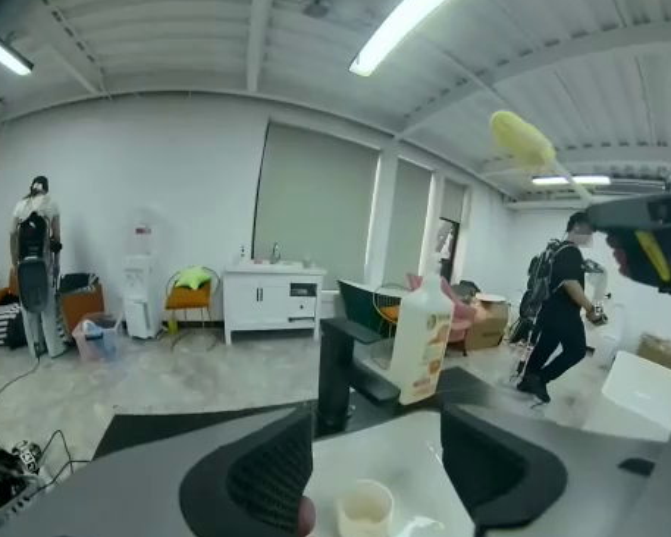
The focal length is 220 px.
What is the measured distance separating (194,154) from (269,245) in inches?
53.75

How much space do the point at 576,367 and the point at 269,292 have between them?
13.093 feet

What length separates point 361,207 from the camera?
3087 mm

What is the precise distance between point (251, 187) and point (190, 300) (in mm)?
1411

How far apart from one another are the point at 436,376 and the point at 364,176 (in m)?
3.07

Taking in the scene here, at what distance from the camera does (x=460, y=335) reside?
207.4 cm

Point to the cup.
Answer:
(363,512)

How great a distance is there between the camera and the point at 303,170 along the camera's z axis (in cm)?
275.9

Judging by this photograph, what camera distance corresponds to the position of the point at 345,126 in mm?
2780

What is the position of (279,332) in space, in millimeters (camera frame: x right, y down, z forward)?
(-681, 745, 2569)

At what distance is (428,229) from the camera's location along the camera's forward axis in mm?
3409

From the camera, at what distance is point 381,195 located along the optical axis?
3.04m

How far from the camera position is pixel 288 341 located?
7.689ft

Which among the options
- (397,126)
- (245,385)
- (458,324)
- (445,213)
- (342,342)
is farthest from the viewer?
(445,213)

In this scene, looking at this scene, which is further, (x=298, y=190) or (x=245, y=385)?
(x=298, y=190)

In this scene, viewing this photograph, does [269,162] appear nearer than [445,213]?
Yes

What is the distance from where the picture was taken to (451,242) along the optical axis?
151.61 inches

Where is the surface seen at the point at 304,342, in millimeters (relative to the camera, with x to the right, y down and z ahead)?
(-354, 802, 2343)
